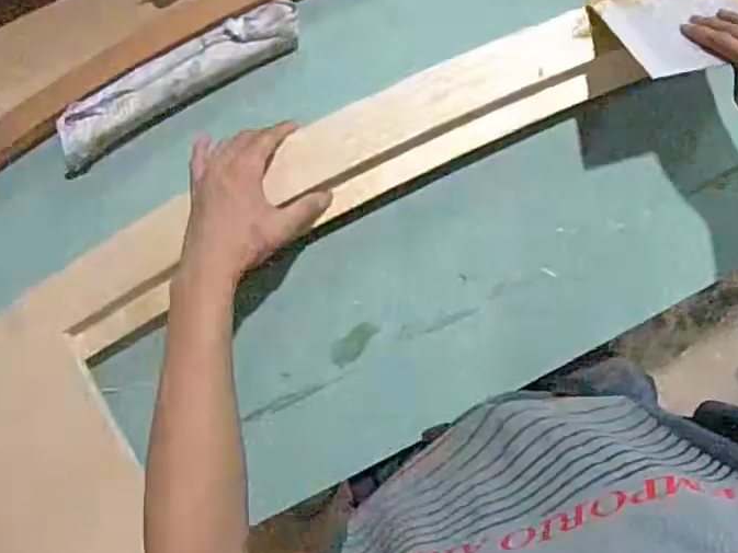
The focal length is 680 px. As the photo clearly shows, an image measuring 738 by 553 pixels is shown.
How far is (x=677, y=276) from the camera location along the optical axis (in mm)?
590

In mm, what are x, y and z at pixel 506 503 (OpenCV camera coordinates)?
(70, 120, 338)

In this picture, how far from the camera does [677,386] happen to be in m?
1.367

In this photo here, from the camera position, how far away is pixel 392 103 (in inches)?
21.65

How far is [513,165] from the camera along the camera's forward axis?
0.603m

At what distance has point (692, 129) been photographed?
0.592 m

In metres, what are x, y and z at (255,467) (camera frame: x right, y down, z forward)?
(-0.109, 0.172, 0.602)

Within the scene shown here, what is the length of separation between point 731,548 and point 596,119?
47.0cm

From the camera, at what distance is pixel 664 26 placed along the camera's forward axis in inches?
20.25

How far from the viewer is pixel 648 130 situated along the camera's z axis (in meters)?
0.595

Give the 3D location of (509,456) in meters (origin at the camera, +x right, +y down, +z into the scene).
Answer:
(0.082, 0.107, 0.385)

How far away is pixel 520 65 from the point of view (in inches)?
21.82

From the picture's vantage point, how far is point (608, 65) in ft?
1.860
